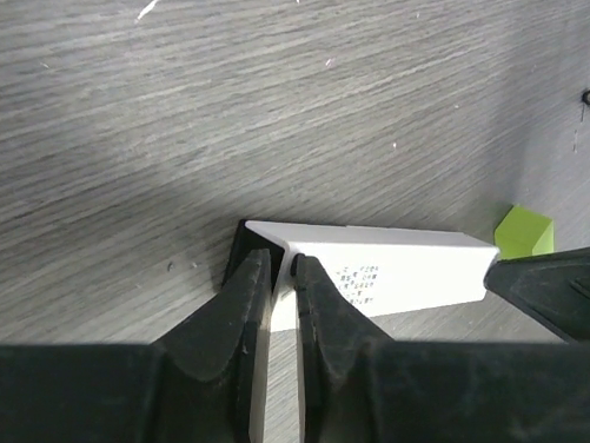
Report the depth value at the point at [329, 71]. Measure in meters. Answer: 0.166
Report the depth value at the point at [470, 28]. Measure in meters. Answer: 0.214
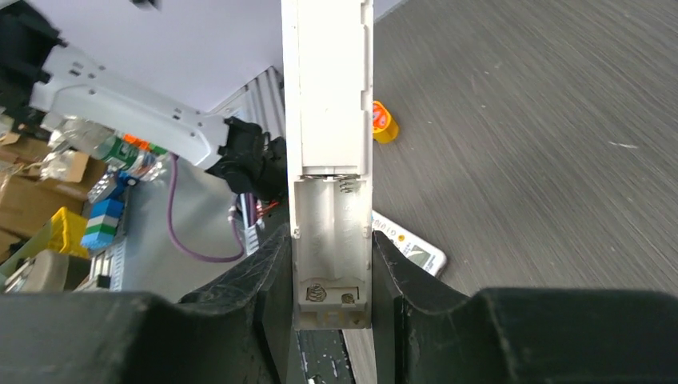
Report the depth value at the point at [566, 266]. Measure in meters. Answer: 0.344
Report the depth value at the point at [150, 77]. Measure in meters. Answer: 0.706
